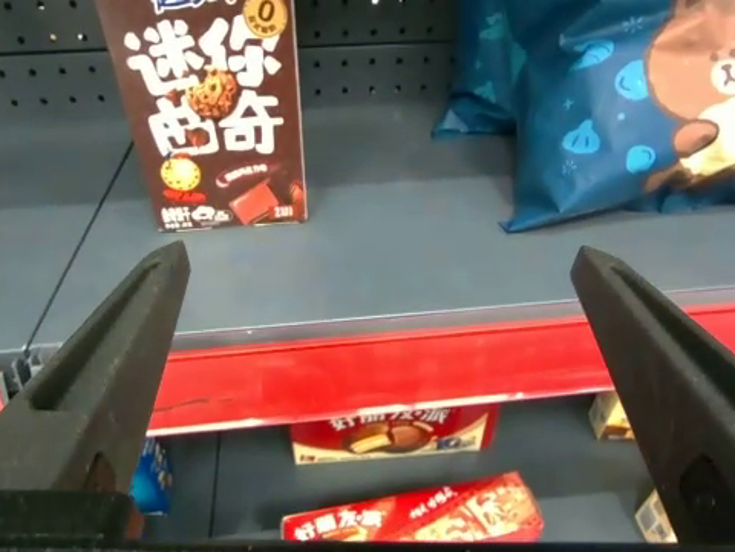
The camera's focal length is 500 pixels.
Distance of point (333, 28) from the lens? Tell me briefly.
Answer:
It's roughly 452 mm from the lens.
camera to point (259, 172) distance pls
Tell me briefly.
Answer:
Its depth is about 300 mm.
Distance, point (259, 172) to point (333, 28)? Tell me briefly.
Answer:
The distance is about 225 mm.
Is distance camera to point (112, 160) smaller than 220 mm? (yes/no)
Answer:
No.
Taking depth into account, what's the distance between point (57, 313) and point (284, 267)? Tell me briefly.
Answer:
Looks like 119 mm.
Judging by depth only, is point (360, 120) nearer to the viewer than point (57, 313)? (yes/no)
Answer:
No.
Depth reading at point (663, 158)? Tell me briefly.
Answer:
It's 281 mm away.
